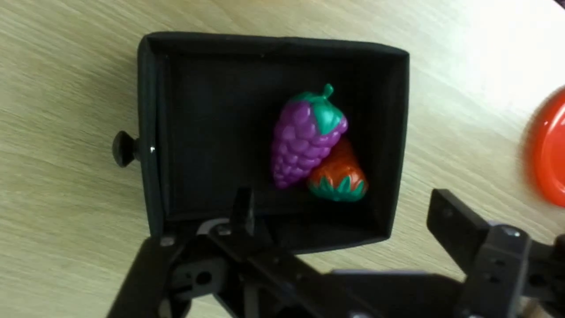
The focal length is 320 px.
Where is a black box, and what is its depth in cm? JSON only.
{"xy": [218, 81], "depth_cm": 24.2}
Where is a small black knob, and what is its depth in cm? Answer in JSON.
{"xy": [124, 146], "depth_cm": 20.4}
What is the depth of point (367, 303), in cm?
7.7
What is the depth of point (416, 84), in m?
0.286
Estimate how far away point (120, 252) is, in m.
0.260
